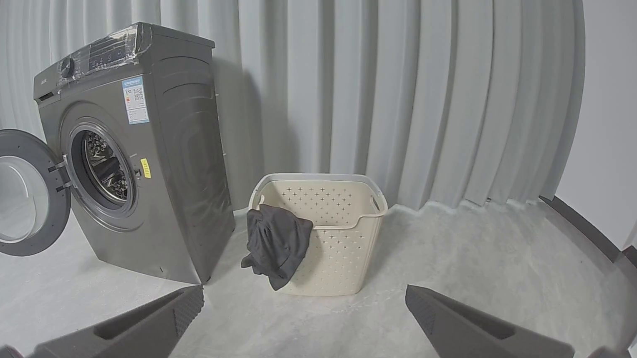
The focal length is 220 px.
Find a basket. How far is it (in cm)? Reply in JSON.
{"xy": [347, 207], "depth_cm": 79.6}
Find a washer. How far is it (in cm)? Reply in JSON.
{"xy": [130, 153], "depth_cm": 50.0}
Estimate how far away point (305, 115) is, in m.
0.963
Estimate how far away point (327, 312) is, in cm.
63.4
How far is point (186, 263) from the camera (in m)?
0.653
